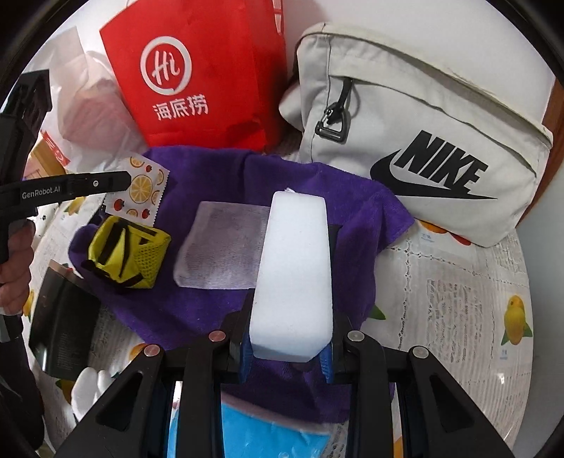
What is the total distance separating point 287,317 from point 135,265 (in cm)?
17.2

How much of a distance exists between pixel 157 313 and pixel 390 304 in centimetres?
20.9

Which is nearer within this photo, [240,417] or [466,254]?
[240,417]

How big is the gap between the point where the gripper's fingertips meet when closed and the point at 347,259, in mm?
72

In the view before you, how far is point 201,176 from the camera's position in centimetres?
24.2

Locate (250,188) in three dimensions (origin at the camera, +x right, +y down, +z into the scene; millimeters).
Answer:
(-38, -53, 220)

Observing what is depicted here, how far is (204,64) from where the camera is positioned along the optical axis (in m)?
0.165

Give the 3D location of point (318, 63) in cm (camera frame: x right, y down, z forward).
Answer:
(3.1, -17.1, 15.9)

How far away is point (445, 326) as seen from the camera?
0.493 feet

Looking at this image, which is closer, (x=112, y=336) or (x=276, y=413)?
(x=276, y=413)

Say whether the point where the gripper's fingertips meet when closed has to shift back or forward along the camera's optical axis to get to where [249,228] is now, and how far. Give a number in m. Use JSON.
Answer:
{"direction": "forward", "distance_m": 0.069}

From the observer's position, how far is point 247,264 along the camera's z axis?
0.595 feet

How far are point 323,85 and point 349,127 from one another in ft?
0.174

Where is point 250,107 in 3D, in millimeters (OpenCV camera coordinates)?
(-40, -149, 211)

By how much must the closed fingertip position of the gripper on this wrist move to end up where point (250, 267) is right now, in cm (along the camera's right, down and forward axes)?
(-3.2, -1.3, 5.1)

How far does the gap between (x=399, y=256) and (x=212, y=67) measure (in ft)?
0.909

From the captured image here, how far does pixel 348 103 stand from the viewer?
16.6 centimetres

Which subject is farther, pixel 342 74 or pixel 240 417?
pixel 342 74

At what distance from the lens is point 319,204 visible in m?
0.121

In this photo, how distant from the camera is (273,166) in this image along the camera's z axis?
0.720ft

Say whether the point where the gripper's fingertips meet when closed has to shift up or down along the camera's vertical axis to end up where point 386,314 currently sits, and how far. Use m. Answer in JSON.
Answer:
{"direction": "down", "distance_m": 0.028}

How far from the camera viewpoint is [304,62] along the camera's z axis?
0.539ft

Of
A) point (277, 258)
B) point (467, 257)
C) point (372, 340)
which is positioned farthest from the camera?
point (467, 257)

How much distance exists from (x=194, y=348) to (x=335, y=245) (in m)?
0.156

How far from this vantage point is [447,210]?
176 mm

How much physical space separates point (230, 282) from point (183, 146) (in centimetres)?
20.7

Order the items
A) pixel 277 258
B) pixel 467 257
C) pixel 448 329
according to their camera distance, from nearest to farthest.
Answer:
1. pixel 277 258
2. pixel 448 329
3. pixel 467 257
